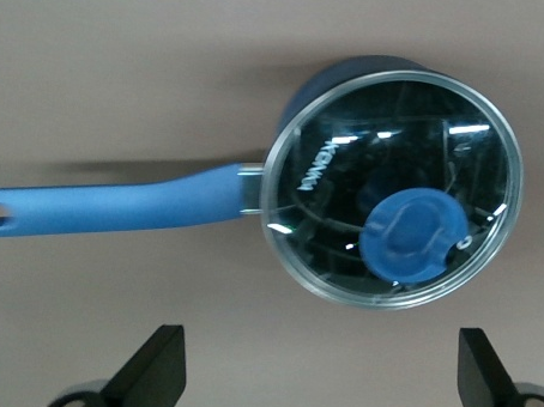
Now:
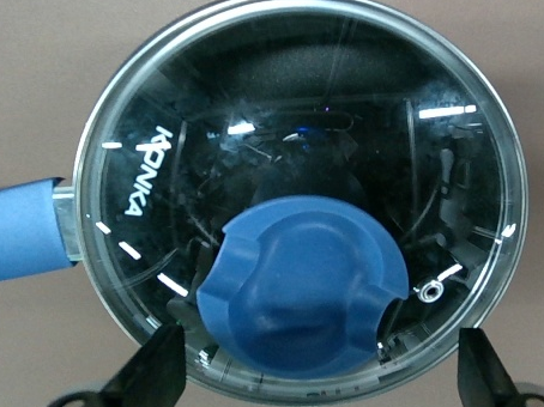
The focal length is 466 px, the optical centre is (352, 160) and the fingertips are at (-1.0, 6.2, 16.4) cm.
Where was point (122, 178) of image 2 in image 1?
[297, 168]
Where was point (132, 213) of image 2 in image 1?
[304, 188]
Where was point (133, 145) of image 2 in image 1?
[307, 149]
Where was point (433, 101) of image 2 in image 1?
[462, 123]
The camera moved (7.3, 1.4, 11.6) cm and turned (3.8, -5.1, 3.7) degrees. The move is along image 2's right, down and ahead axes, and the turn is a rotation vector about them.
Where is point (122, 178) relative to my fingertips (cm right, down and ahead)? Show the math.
In image 1: (297, 168)
Lens distortion: small
Without the rotation = (297, 168) rotated by (-3.8, 5.1, -3.7) degrees = (340, 201)
Parallax in x = 340 − 122 = 218 px
Pixels from centre = 340 − 352 = -12 px
Depth = (focal length × move right − pixels from centre × move ahead) ÷ parallax = (466 × 7.3 − (-12) × 11.6) ÷ 218 = (3401.8 − (-139.2)) ÷ 218 = 3541 ÷ 218 = 16.2 cm
Right of the camera = (x − centre x) × depth ÷ focal length = (122 − 352) × 16.2 ÷ 466 = -8.0 cm
Down from the camera = (y − centre y) × depth ÷ focal length = (178 − 160) × 16.2 ÷ 466 = 0.6 cm
From the fingertips = (right, down, depth) − fingertips = (-8.0, 0.6, 16.2) − (-1.0, 6.2, 16.4) = (-7.0, -5.6, -0.2) cm
Between the fingers? no
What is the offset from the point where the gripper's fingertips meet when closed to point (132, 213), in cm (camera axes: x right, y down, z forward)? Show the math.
In image 1: (304, 188)
Lens distortion: small
Without the rotation = (304, 188) rotated by (-3.8, 5.1, -3.7) degrees = (348, 221)
Parallax in x = 348 − 132 = 216 px
Pixels from centre = 348 − 352 = -4 px
Depth = (focal length × move right − pixels from centre × move ahead) ÷ parallax = (466 × 7.3 − (-4) × 11.6) ÷ 216 = (3401.8 − (-46.4)) ÷ 216 = 3448.2 ÷ 216 = 16.0 cm
Right of the camera = (x − centre x) × depth ÷ focal length = (132 − 352) × 16.0 ÷ 466 = -7.6 cm
Down from the camera = (y − centre y) × depth ÷ focal length = (213 − 160) × 16.0 ÷ 466 = 1.8 cm
From the fingertips = (right, down, depth) − fingertips = (-7.6, 1.8, 16.0) − (-1.0, 6.2, 16.4) = (-6.6, -4.4, -0.4) cm
Between the fingers? no
